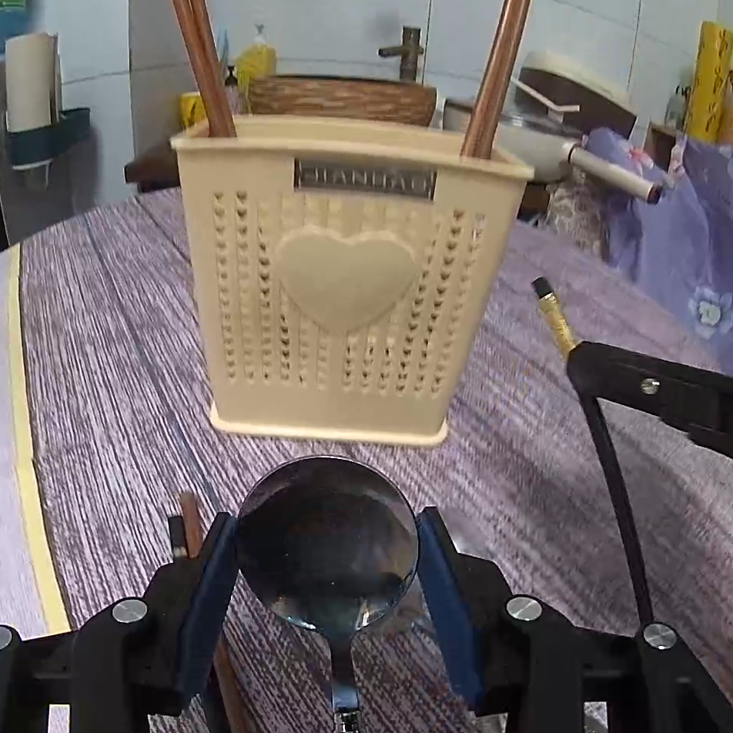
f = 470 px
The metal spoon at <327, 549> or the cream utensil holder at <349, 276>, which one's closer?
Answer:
The metal spoon.
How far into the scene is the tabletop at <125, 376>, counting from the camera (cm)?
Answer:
28.4 centimeters.
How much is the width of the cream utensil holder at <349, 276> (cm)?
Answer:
12.6 centimeters.
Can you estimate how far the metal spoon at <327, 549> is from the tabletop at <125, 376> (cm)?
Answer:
22.5 centimeters.
